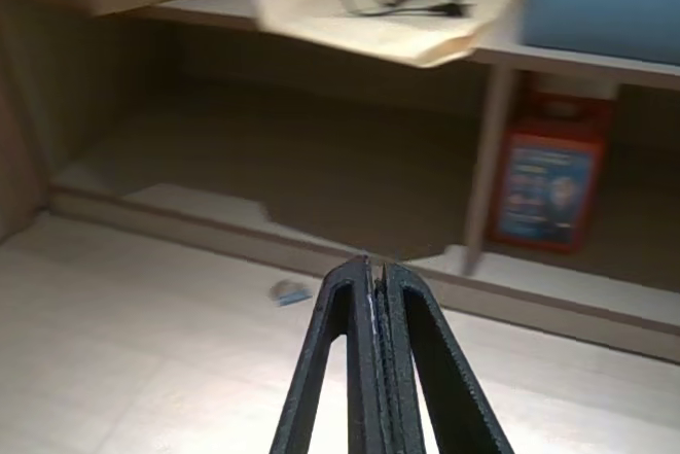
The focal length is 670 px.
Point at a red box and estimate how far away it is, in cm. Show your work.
Pixel: (562, 127)
Edge pixels: (531, 246), (566, 96)
Size in the image = sqrt((566 - 531)^2 + (246 - 96)^2) = 154 px
Physical size ≈ 22.6 cm
Distance from the camera = focal length * physical size / size in the image = 670 * 22.6 / 154 = 98.3 cm
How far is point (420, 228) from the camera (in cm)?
107.8
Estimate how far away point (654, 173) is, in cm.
116.0
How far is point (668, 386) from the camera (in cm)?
93.2
